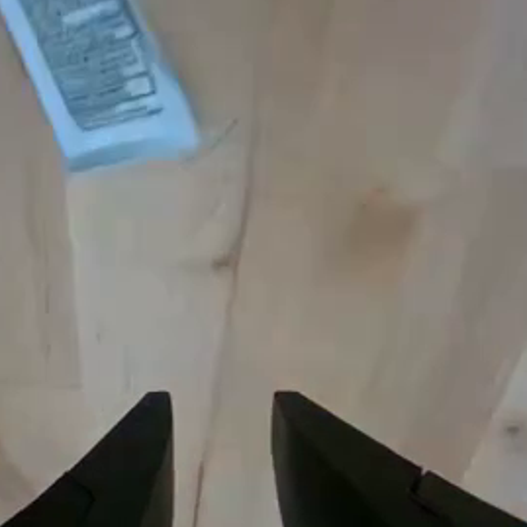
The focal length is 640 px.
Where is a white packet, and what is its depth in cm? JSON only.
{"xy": [106, 85], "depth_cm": 14.0}
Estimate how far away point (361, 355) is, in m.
0.197
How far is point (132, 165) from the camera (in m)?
0.157
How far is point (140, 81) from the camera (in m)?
0.140
